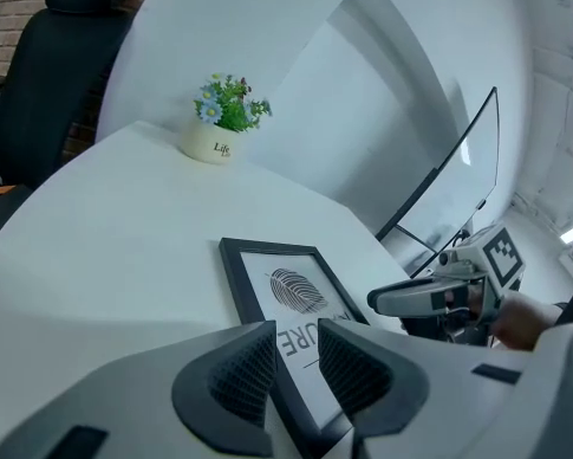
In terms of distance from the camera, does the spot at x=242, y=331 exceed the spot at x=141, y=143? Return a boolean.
False
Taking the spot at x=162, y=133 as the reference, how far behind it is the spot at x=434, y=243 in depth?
Approx. 32.3 in.
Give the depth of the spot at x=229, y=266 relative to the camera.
Approx. 6.4 in.
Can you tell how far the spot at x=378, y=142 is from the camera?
Approx. 31.5 in.
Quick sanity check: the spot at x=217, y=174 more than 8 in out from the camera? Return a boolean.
True
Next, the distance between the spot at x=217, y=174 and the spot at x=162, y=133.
Approx. 7.8 in.
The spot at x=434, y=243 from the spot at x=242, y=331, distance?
Approx. 63.6 in.
